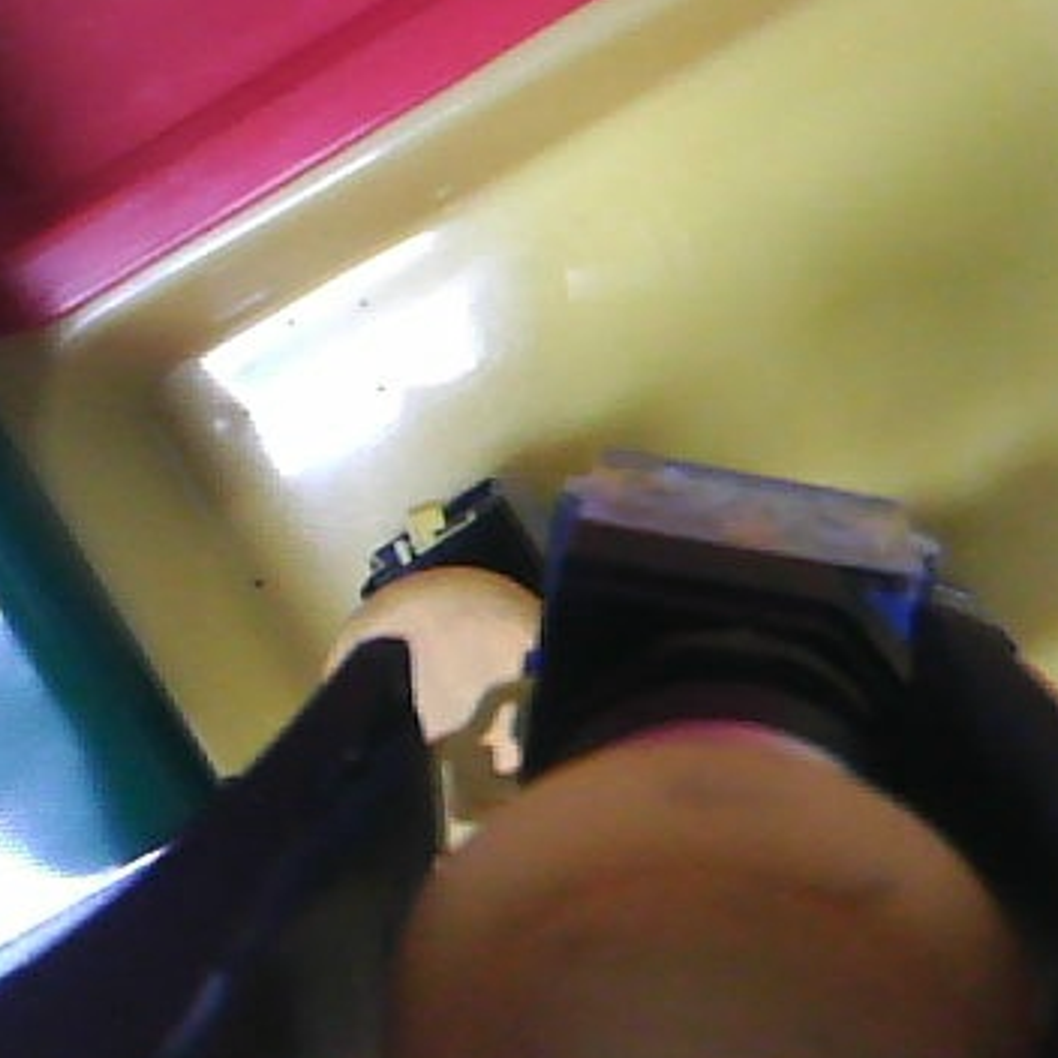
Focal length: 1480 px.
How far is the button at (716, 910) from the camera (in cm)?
7.7
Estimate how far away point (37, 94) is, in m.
0.283
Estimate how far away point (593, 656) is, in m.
0.114
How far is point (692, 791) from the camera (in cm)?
8.3
